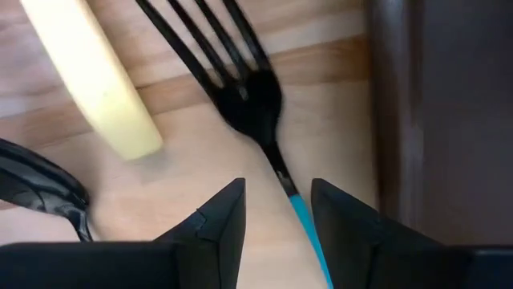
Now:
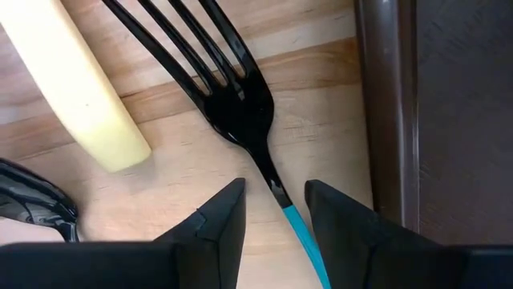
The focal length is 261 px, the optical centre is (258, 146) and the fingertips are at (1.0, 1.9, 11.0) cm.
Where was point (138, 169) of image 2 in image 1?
[150, 159]
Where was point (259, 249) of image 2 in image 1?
[265, 239]
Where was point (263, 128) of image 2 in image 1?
[272, 120]
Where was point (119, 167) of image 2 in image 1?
[133, 156]
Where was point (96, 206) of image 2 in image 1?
[108, 196]
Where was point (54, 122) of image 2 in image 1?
[71, 111]
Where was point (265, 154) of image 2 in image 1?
[274, 146]
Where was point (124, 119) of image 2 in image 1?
[139, 109]
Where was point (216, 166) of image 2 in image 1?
[226, 157]
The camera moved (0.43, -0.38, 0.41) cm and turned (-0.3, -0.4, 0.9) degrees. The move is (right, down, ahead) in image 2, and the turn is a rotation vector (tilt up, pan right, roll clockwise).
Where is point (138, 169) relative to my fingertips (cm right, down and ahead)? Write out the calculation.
In image 1: (150, 159)
Lens distortion: small
Without the rotation = (150, 159) rotated by (0.3, 0.4, -0.9) degrees = (152, 159)
Disparity in x = 152 − 138 = 14 px
Pixels from centre = 152 − 258 = -106 px
Depth = (focal length × move right − pixels from centre × move ahead) / disparity = (261 × 0.43 − (-106) × 0.41) / 14 = (112.23 − (-43.46)) / 14 = 155.69 / 14 = 11.1 cm
Right of the camera = (x − centre x) × depth / focal length = (138 − 258) × 11.1 / 261 = -5.1 cm
Down from the camera = (y − centre y) × depth / focal length = (169 − 146) × 11.1 / 261 = 1.0 cm
Offset = (right, down, depth) − fingertips = (-5.1, 1.0, 11.1) − (1.0, 1.9, 11.0) = (-6.1, -0.9, 0.1) cm
Would the fingertips close on that exact spot? no
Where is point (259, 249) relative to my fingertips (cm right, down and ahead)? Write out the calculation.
In image 1: (265, 239)
Lens distortion: small
Without the rotation = (265, 239) rotated by (0.3, 0.4, -0.9) degrees = (268, 237)
Disparity in y = 237 − 249 = -12 px
Pixels from centre = 237 − 146 = 91 px
Depth = (focal length × move down − pixels from centre × move ahead) / disparity = (261 × (-0.38) − 91 × 0.41) / (-12) = (-99.18 − 37.31) / (-12) = -136.49 / (-12) = 11.4 cm
Right of the camera = (x − centre x) × depth / focal length = (259 − 258) × 11.4 / 261 = 0.0 cm
Down from the camera = (y − centre y) × depth / focal length = (249 − 146) × 11.4 / 261 = 4.5 cm
Offset = (right, down, depth) − fingertips = (0.0, 4.5, 11.4) − (1.0, 1.9, 11.0) = (-1.0, 2.6, 0.4) cm
Would the fingertips close on that exact spot? no
